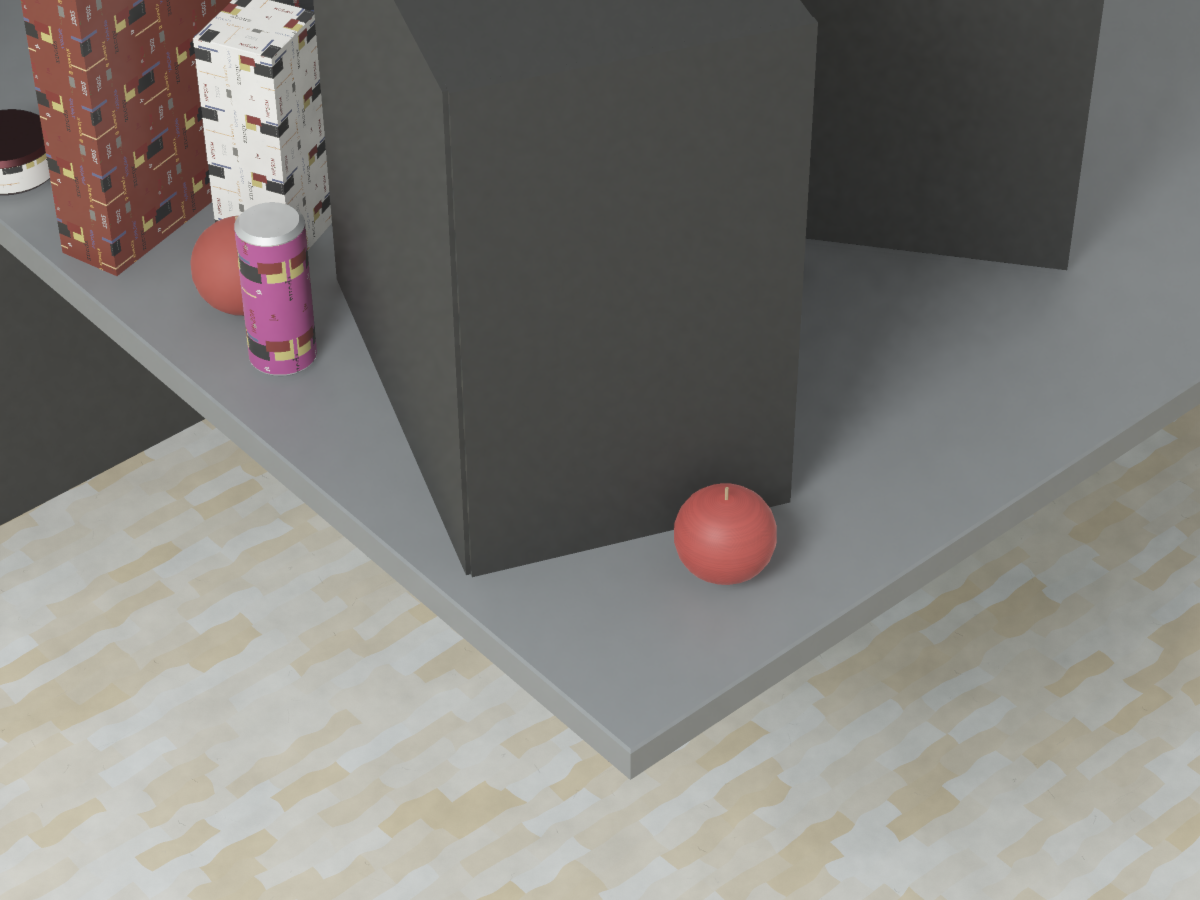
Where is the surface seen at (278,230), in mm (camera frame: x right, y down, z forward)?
(-240, -164, 2057)

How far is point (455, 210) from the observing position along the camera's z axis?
1755mm

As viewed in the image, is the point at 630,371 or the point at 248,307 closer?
the point at 630,371

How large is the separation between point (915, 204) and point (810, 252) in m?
0.096

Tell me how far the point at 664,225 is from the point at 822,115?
40.4 centimetres

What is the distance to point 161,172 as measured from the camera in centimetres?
223.3

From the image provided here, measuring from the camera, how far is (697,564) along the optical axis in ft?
6.336

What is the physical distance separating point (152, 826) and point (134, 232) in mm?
666

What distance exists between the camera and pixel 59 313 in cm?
284.3

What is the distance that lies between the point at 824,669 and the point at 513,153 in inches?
45.23

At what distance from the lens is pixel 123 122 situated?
2166 mm

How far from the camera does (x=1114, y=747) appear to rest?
2697 millimetres

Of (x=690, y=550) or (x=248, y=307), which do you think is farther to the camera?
(x=248, y=307)

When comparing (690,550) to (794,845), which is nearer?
(690,550)

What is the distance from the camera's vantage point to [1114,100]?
7.937 feet

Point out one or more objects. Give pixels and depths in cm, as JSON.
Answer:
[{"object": "box", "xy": [264, 111], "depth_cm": 214.4}]

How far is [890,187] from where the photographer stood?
2.214 m

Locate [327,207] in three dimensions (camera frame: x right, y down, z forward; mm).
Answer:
(-225, -200, 2271)
